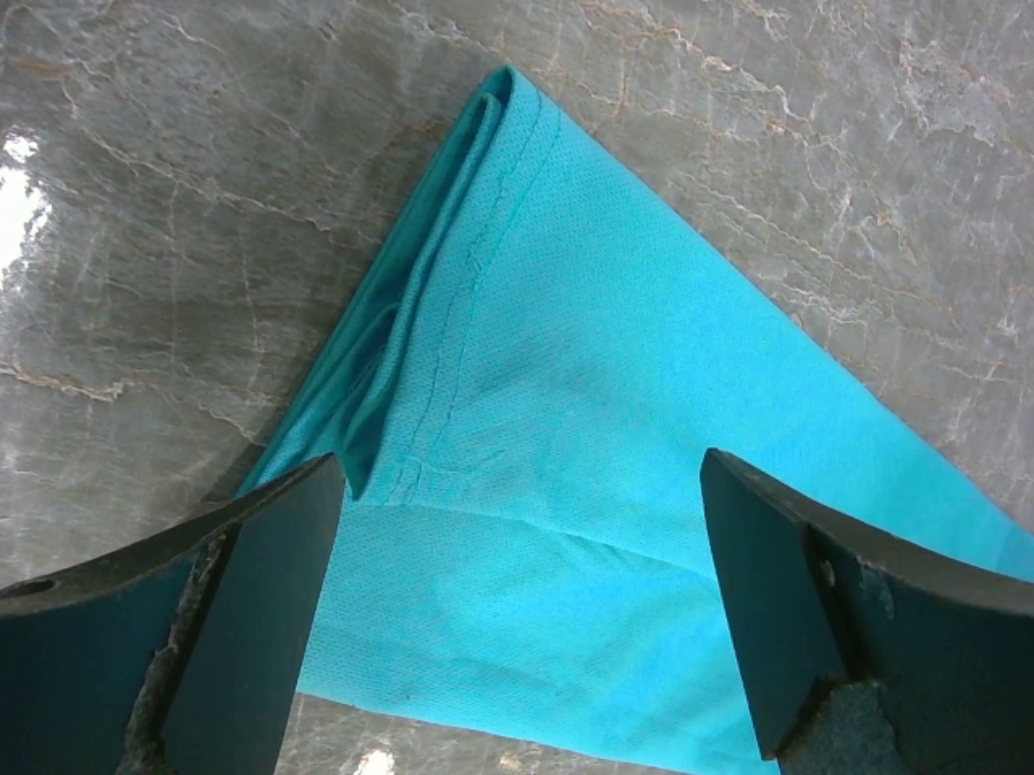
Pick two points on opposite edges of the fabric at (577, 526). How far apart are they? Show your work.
Actual span ≈ 20.4 cm
Opposite edges: (406, 715), (776, 310)
Span in the image = sqrt((776 - 406)^2 + (715 - 310)^2) = 549 px
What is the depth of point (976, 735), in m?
0.061
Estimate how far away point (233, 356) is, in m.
0.166
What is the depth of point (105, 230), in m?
0.145
